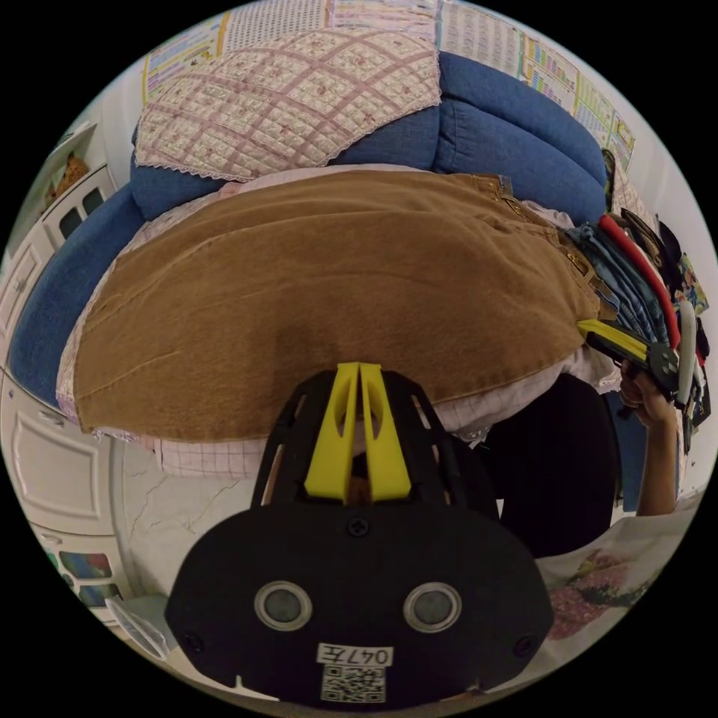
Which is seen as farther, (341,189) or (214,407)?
(341,189)

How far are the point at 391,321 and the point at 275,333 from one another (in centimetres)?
16.9

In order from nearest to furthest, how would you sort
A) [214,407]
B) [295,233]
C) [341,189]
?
[214,407] → [295,233] → [341,189]

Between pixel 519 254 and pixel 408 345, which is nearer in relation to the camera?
pixel 408 345

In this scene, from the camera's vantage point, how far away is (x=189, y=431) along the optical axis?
220mm

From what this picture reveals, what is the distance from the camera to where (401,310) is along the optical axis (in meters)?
0.306

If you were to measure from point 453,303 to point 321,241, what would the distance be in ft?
0.870

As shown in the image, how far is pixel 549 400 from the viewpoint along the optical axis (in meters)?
0.304

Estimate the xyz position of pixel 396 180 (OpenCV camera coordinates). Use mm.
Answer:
(113, -656, 565)

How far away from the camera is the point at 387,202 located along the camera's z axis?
479 millimetres

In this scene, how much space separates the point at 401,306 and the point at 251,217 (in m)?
0.442

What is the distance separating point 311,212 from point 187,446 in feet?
1.757

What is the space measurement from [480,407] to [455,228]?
1.233 ft

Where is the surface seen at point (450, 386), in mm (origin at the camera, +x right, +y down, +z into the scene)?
(118, 29, 270)

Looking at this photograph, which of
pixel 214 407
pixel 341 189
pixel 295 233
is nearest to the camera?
pixel 214 407

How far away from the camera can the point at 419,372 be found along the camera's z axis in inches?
10.78

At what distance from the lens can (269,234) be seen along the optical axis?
34.5cm

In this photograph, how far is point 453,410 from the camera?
264 mm

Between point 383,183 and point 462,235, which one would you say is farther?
point 383,183

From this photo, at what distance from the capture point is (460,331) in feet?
0.976

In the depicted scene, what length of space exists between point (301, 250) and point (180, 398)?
321mm

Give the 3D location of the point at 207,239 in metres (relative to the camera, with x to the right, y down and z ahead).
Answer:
(-0.356, -0.284, 0.341)

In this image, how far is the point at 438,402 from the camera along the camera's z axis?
0.265 metres
